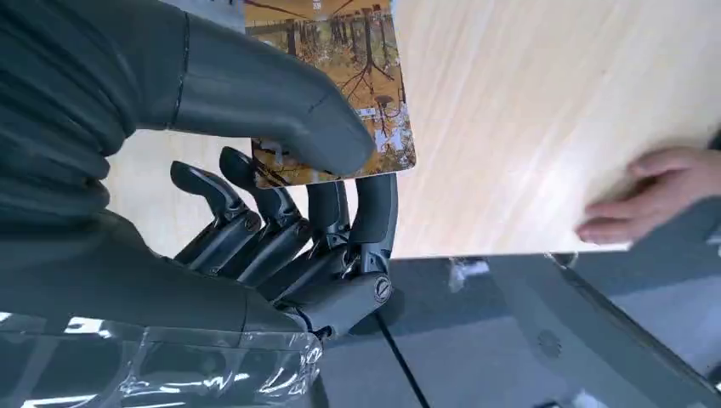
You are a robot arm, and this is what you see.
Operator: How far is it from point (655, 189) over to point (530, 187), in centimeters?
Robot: ~16.6 cm.
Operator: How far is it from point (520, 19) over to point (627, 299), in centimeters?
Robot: ~315.6 cm.
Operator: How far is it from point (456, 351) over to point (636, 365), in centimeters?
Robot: ~106.1 cm.
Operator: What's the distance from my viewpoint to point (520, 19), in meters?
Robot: ~0.251 m.
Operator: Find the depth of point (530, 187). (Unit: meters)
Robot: ~0.360 m.
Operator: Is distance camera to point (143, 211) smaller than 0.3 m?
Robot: Yes.
